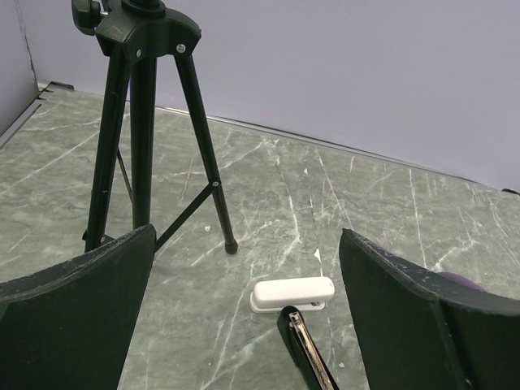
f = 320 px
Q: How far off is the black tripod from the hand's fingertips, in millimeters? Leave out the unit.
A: 139
